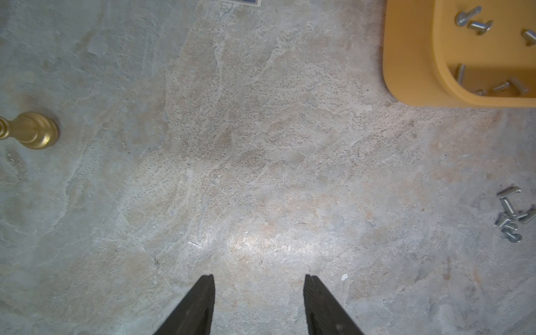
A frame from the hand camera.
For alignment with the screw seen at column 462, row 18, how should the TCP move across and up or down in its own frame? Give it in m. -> Right: 0.193 metres / up: 0.133 metres
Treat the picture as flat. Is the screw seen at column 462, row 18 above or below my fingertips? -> Above
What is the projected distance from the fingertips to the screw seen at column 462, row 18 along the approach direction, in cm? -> Approx. 16.2 centimetres
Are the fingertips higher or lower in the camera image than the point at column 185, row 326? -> Higher
